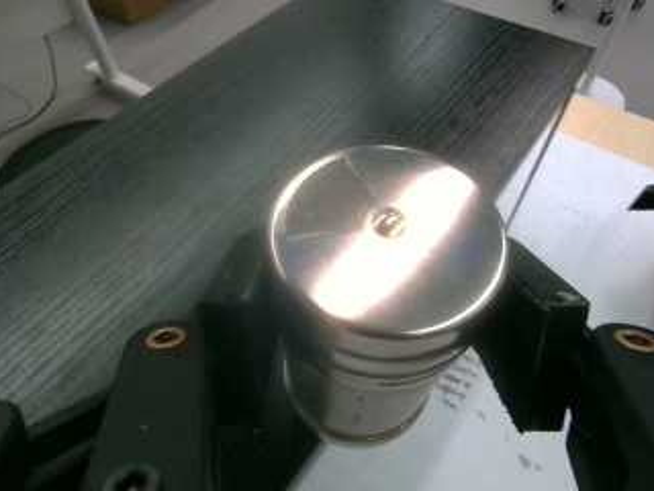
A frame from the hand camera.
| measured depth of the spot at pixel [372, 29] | 29.3 centimetres |
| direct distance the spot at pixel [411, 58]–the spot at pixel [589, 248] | 30.0 centimetres |
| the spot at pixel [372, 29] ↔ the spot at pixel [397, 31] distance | 1.6 centimetres |
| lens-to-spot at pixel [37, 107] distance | 170.9 centimetres |
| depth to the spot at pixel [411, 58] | 27.4 centimetres |
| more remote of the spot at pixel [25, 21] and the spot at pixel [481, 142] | the spot at pixel [25, 21] |
